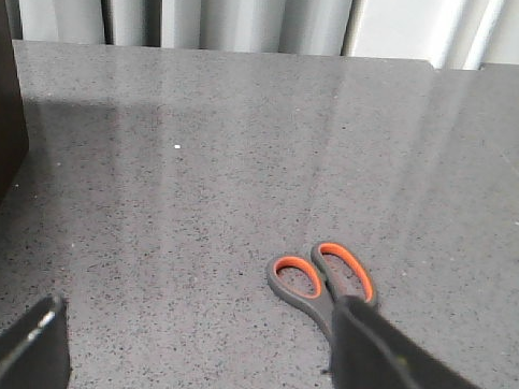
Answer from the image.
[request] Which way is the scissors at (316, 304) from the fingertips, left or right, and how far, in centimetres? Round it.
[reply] Just about 8 cm to the right.
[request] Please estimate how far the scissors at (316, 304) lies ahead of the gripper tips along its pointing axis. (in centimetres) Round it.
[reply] Still 22 cm.
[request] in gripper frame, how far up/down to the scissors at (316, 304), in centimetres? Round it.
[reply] It's 14 cm down in the gripper's frame.
